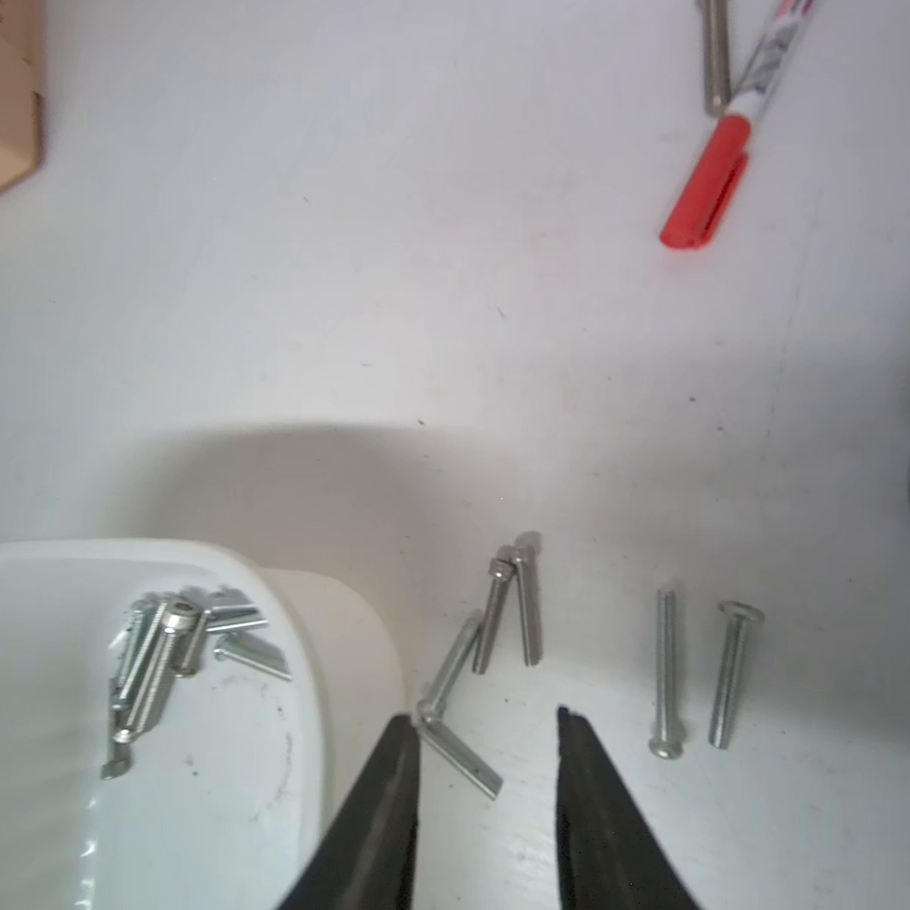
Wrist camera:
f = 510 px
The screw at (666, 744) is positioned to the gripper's right.
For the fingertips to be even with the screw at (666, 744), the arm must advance 3.4 cm.
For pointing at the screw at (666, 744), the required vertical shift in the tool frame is down.
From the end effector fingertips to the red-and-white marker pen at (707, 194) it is 15.8 cm.
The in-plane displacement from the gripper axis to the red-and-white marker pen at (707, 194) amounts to 7.2 cm to the right and 8.4 cm up.
